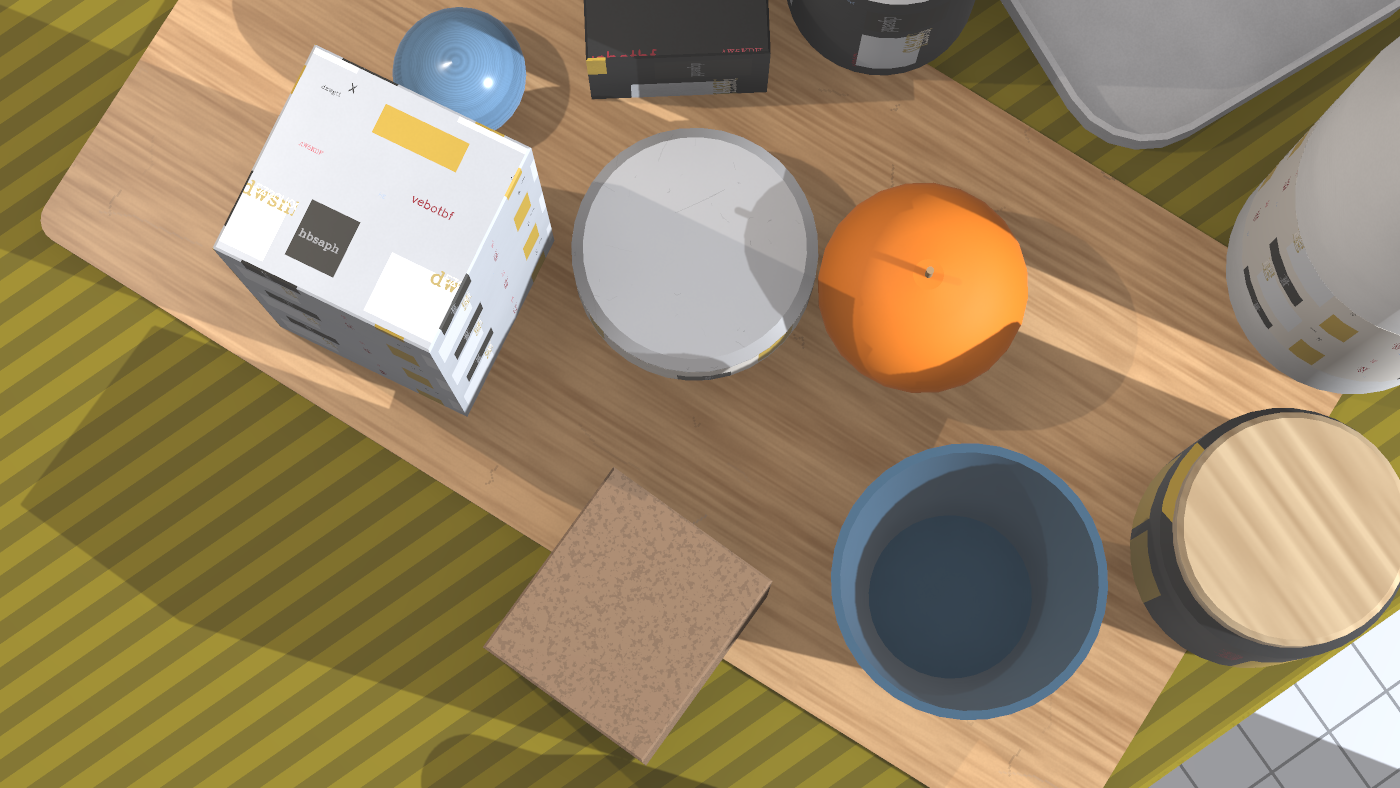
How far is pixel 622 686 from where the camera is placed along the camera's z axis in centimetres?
121.9

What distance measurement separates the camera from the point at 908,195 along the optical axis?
4.203ft

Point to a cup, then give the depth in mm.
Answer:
(969, 581), 1317 mm

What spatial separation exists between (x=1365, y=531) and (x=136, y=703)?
1.405 ft

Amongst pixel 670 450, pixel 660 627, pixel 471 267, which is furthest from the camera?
pixel 670 450

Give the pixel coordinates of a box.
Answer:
(390,230)

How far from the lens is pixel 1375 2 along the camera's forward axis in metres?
1.343

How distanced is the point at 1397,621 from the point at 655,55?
830 mm

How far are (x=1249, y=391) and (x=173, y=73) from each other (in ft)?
1.299

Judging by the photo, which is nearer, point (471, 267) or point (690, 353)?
point (471, 267)

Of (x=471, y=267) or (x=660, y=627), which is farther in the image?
(x=660, y=627)

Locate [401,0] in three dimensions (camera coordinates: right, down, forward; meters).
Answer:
(-0.106, -0.140, 1.343)

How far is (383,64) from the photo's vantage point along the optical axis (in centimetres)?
134.0

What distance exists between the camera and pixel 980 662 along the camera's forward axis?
4.310ft

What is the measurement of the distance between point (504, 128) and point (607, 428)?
113 millimetres

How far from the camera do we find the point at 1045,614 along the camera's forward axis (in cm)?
129.3

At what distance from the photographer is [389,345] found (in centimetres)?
118.2

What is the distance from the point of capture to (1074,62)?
4.398 feet

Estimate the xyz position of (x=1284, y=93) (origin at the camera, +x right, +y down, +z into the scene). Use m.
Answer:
(0.207, -0.107, 1.342)
